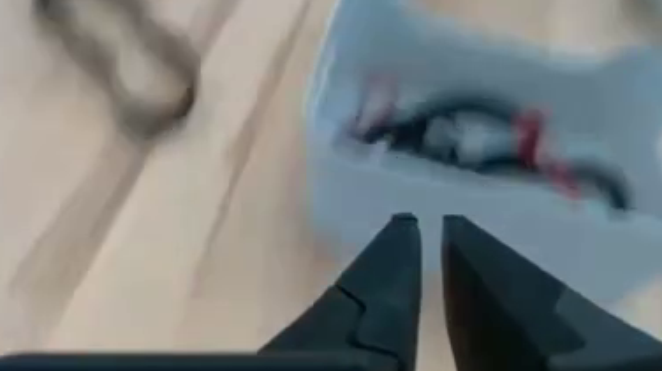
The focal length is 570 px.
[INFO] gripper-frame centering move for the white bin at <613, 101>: Right: 12.7 centimeters and down: 3.9 centimeters
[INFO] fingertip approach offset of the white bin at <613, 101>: 21.8 centimeters
